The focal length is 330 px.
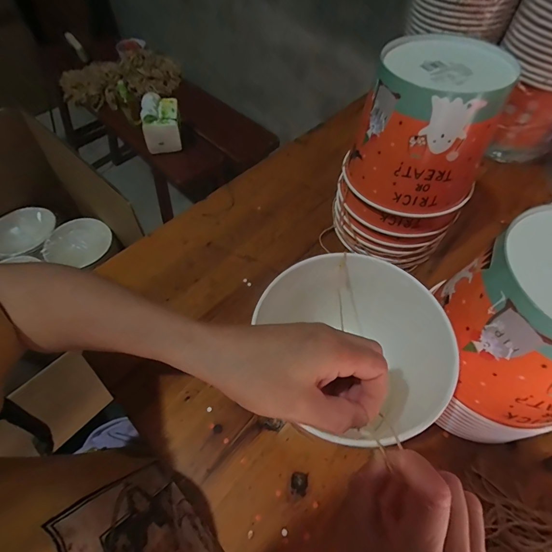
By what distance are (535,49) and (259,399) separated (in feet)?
2.055

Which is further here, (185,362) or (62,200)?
(62,200)

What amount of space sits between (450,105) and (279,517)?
41.4cm

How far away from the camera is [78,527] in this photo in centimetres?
20.1

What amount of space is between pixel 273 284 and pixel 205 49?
4.006 ft

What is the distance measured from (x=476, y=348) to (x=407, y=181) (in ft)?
0.620

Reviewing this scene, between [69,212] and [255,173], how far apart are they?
2.591 feet

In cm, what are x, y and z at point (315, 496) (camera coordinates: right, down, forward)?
(3.9, 21.5, 31.9)

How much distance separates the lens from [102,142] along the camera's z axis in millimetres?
1491

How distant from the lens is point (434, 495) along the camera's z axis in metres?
0.178

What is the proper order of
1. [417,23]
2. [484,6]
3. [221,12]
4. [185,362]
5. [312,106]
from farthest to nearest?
1. [221,12]
2. [312,106]
3. [417,23]
4. [484,6]
5. [185,362]

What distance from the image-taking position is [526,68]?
49.3 centimetres

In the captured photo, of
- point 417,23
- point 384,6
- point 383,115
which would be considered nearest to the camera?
point 383,115

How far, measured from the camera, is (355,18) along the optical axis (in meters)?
0.801

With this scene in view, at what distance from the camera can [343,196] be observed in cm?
44.5

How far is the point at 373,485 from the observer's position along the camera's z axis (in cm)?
20.5

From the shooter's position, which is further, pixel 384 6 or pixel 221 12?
pixel 221 12

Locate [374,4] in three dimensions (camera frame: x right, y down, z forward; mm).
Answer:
(237, -656, 788)

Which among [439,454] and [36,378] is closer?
[439,454]

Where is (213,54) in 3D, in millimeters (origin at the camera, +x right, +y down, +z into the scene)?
(-227, -811, 1197)

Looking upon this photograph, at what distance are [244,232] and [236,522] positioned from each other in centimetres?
35.6

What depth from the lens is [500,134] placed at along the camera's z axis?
0.569 m

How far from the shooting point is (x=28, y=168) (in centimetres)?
85.2
